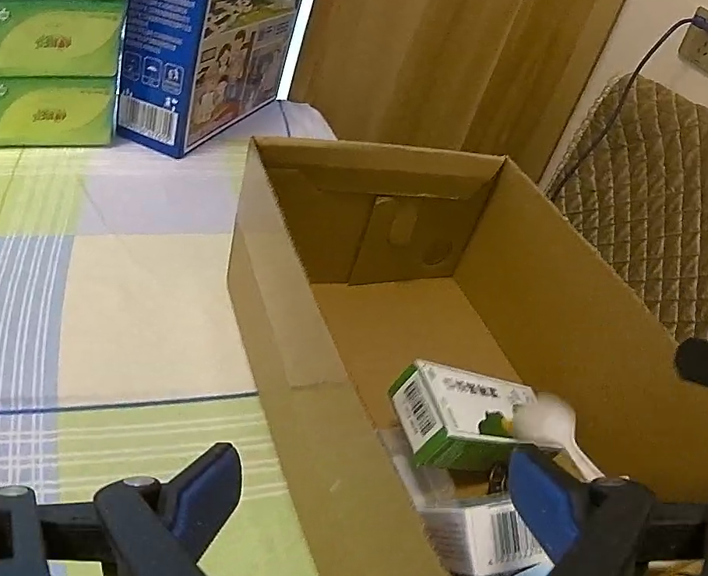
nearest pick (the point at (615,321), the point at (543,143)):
point at (615,321)
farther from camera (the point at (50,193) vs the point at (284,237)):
point at (50,193)
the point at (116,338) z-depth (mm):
379
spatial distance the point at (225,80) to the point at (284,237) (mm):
359
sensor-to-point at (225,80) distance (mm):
582
